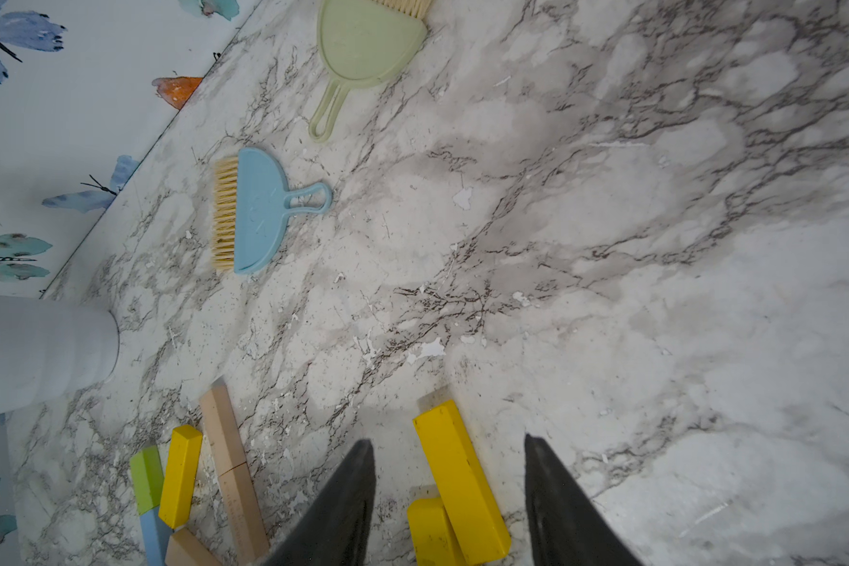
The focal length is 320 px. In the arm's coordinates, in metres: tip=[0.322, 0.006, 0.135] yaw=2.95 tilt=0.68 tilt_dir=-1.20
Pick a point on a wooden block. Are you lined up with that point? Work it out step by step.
Wooden block: at (219, 421)
Going straight down, the gripper lands at: (521, 377)
Offset right in the picture ≈ -0.291 m
Offset up in the picture ≈ -0.060 m
Picture right, in the arm's axes = (cos(yaw), sin(yaw)) = (cos(2.95), sin(2.95)) = (-0.982, 0.190)
Picture up, in the arm's axes = (-sin(yaw), cos(yaw)) = (-0.190, -0.982)
Move = offset right * picture right + offset up * picture up = -0.291 * (-0.982, 0.190) + (-0.060) * (-0.190, -0.982) = (0.297, 0.004) m
Target = tip + move = (0.322, 0.006) + (0.297, 0.004) = (0.619, 0.010) m
Distance to move = sqrt(0.297^2 + 0.004^2) = 0.297 m
Lined up (within 0.02 m)? 0.297 >= 0.02, so no
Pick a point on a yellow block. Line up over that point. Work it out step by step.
Yellow block: at (471, 507)
Going straight down, the gripper lands at: (521, 377)
Offset right in the picture ≈ -0.031 m
Offset up in the picture ≈ -0.077 m
Picture right, in the arm's axes = (cos(yaw), sin(yaw)) = (cos(2.95), sin(2.95)) = (-0.982, 0.190)
Picture up, in the arm's axes = (-sin(yaw), cos(yaw)) = (-0.190, -0.982)
Move = offset right * picture right + offset up * picture up = -0.031 * (-0.982, 0.190) + (-0.077) * (-0.190, -0.982) = (0.045, 0.070) m
Target = tip + move = (0.322, 0.006) + (0.045, 0.070) = (0.367, 0.076) m
Distance to move = sqrt(0.045^2 + 0.070^2) = 0.083 m
Lined up to begin with (within 0.02 m)? 0.083 >= 0.02, so no
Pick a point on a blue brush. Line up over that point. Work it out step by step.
Blue brush: at (254, 197)
Going straight down, the gripper lands at: (521, 377)
Offset right in the picture ≈ -0.261 m
Offset up in the picture ≈ 0.146 m
Picture right, in the arm's axes = (cos(yaw), sin(yaw)) = (cos(2.95), sin(2.95)) = (-0.982, 0.190)
Picture up, in the arm's axes = (-sin(yaw), cos(yaw)) = (-0.190, -0.982)
Move = offset right * picture right + offset up * picture up = -0.261 * (-0.982, 0.190) + 0.146 * (-0.190, -0.982) = (0.229, -0.193) m
Target = tip + move = (0.322, 0.006) + (0.229, -0.193) = (0.551, -0.187) m
Distance to move = sqrt(0.229^2 + (-0.193)^2) = 0.299 m
Lined up to begin with (within 0.02 m)? 0.299 >= 0.02, so no
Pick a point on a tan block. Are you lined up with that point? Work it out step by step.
Tan block: at (180, 545)
Going straight down, the gripper lands at: (521, 377)
Offset right in the picture ≈ -0.346 m
Offset up in the picture ≈ -0.183 m
Picture right, in the arm's axes = (cos(yaw), sin(yaw)) = (cos(2.95), sin(2.95)) = (-0.982, 0.190)
Picture up, in the arm's axes = (-sin(yaw), cos(yaw)) = (-0.190, -0.982)
Move = offset right * picture right + offset up * picture up = -0.346 * (-0.982, 0.190) + (-0.183) * (-0.190, -0.982) = (0.375, 0.114) m
Target = tip + move = (0.322, 0.006) + (0.375, 0.114) = (0.697, 0.120) m
Distance to move = sqrt(0.375^2 + 0.114^2) = 0.392 m
Lined up (within 0.02 m)? 0.392 >= 0.02, so no
